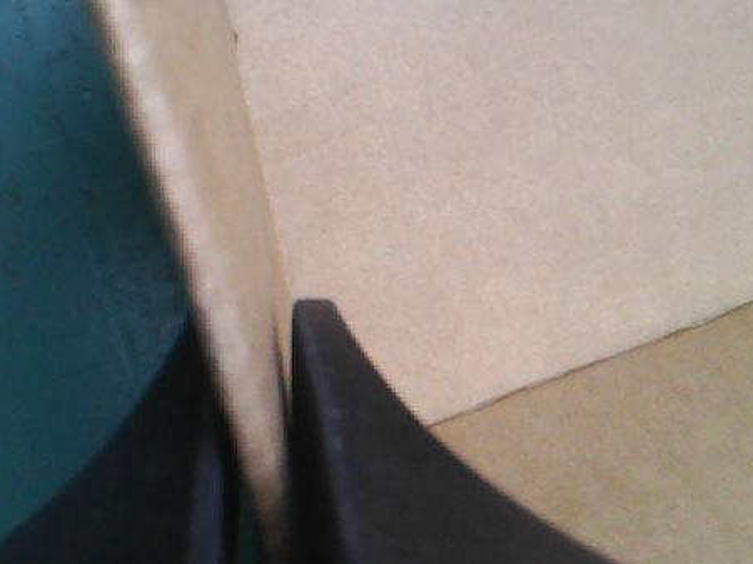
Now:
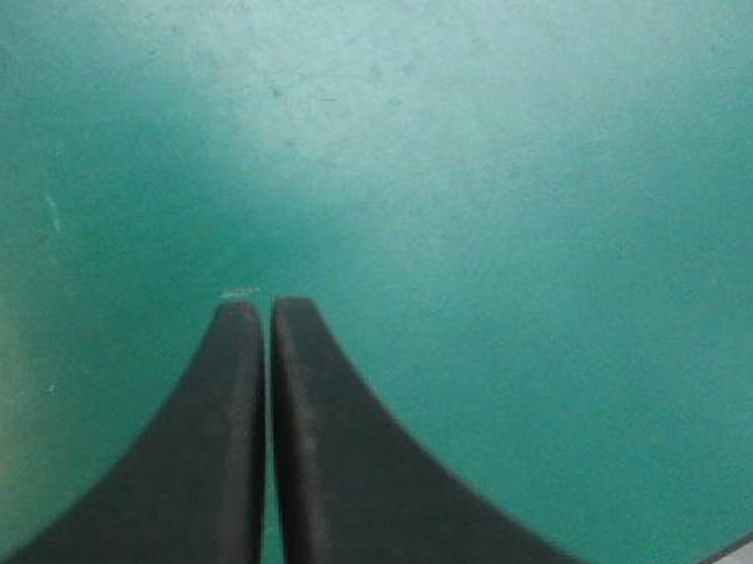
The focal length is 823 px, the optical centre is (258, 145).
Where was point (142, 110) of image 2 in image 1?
out of view
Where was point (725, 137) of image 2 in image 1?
out of view
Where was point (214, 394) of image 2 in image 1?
on the gripper
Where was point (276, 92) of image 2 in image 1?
out of view
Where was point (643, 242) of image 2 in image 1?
out of view
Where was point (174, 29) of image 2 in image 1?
out of view
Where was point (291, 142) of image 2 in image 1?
out of view
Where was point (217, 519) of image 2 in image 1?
on the gripper
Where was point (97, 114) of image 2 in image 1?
out of view
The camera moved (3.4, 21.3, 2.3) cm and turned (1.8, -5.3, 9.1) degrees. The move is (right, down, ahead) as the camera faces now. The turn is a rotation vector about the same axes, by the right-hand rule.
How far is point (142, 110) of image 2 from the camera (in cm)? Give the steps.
Match in image 1: out of view, so can't triangulate
Estimated depth ≈ 20.9 cm
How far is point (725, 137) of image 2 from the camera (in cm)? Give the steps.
Match in image 1: out of view, so can't triangulate
Estimated depth ≈ 22.3 cm
